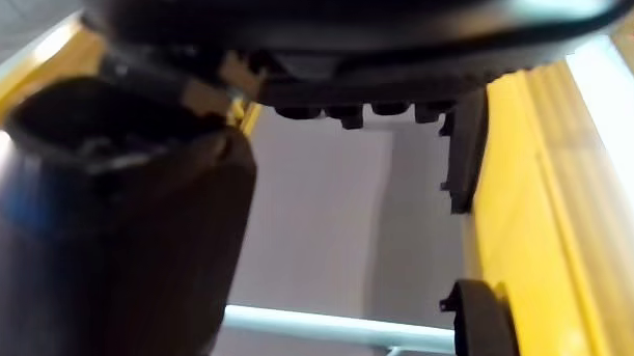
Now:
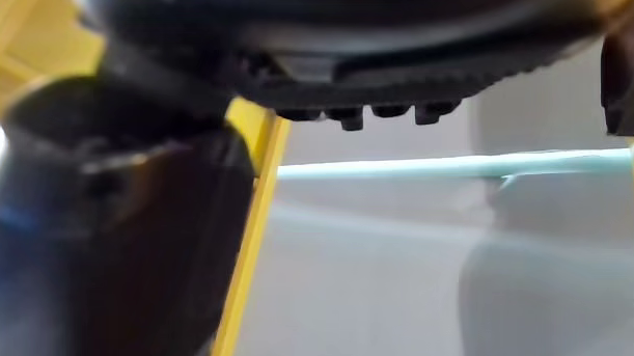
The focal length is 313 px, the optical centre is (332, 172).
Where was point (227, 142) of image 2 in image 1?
on the gripper
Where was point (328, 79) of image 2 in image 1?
on the gripper
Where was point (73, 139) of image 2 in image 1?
on the gripper
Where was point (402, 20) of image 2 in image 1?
on the gripper
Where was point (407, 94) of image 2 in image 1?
on the gripper
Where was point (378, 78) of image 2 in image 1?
on the gripper
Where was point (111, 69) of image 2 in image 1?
on the gripper
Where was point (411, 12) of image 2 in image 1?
on the gripper
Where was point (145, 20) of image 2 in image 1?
on the gripper
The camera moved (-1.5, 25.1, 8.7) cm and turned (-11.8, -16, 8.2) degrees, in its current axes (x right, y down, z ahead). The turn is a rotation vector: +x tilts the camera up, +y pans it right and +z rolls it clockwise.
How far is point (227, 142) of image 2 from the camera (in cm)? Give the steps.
Same point in image 1: it moves with the camera, so can't triangulate
Estimated depth ~ 6.0 cm
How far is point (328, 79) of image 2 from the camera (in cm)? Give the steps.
Same point in image 1: it moves with the camera, so can't triangulate
Estimated depth ~ 6.0 cm
